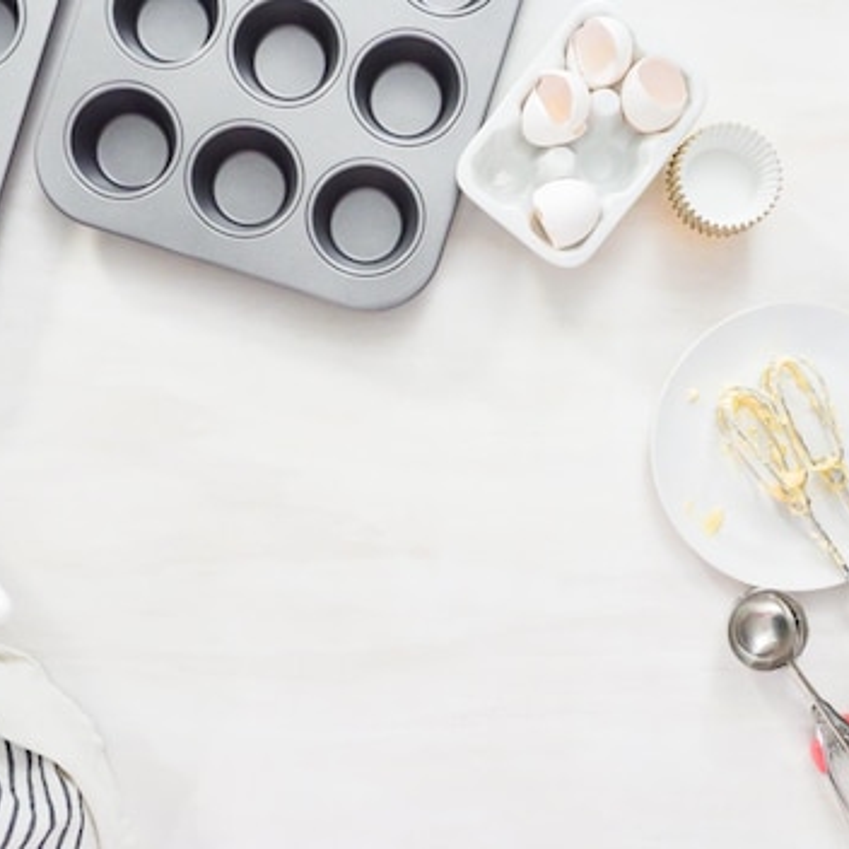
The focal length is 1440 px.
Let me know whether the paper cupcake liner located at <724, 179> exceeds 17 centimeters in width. No.
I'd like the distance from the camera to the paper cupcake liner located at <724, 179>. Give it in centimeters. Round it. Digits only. 91
